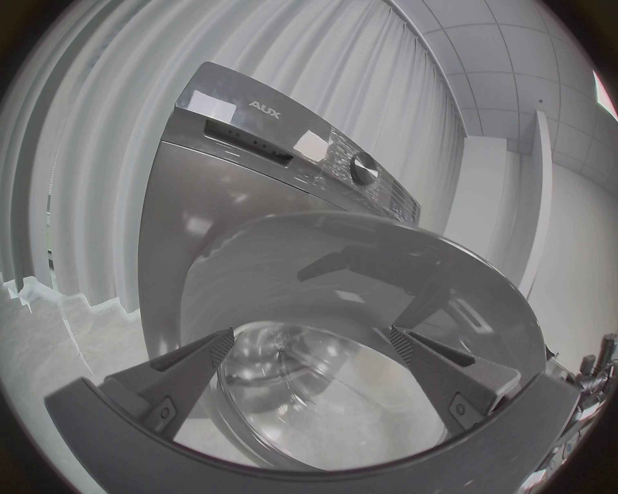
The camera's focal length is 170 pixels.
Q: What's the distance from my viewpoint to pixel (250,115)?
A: 17 centimeters.
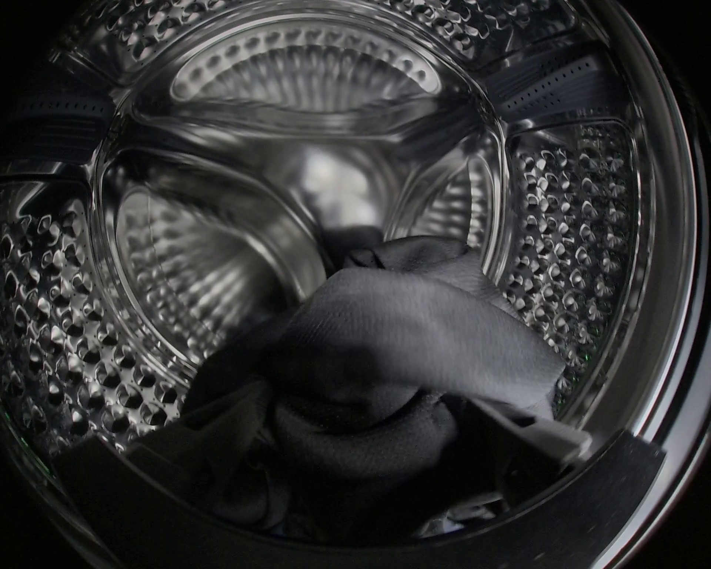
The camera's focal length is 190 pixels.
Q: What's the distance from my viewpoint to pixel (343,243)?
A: 15 centimeters.
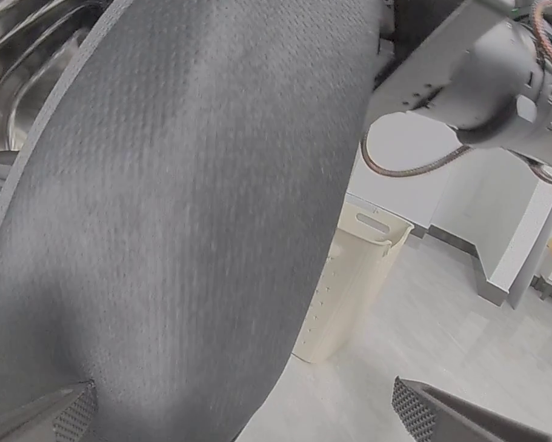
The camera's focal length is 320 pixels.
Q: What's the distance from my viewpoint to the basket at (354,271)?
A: 63 centimeters.
